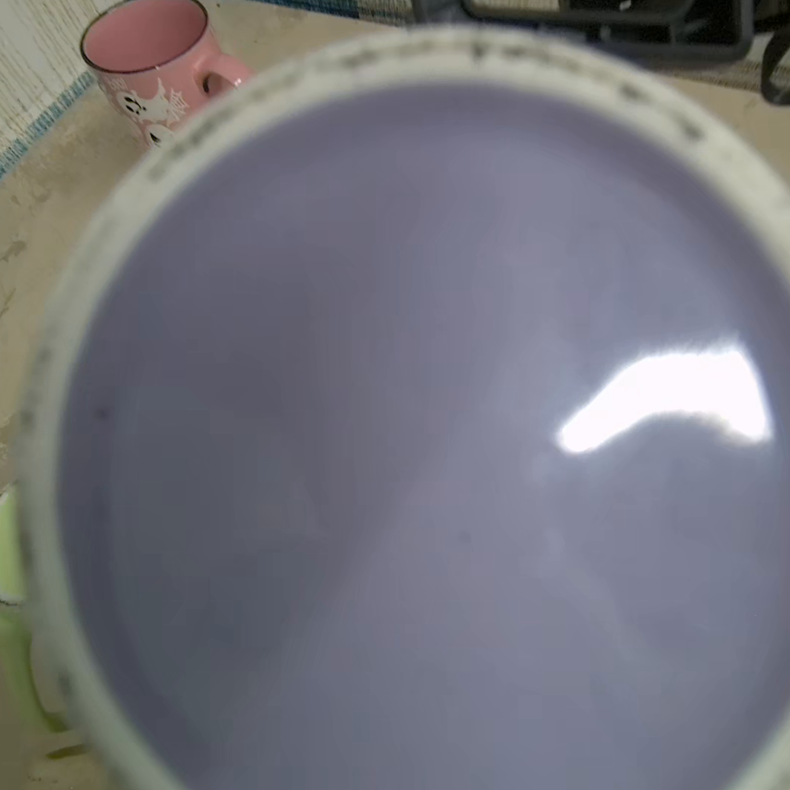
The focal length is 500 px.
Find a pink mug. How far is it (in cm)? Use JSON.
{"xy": [133, 53], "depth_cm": 36.6}
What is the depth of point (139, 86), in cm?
32.5
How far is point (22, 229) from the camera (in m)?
0.429
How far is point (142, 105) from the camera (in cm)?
33.6
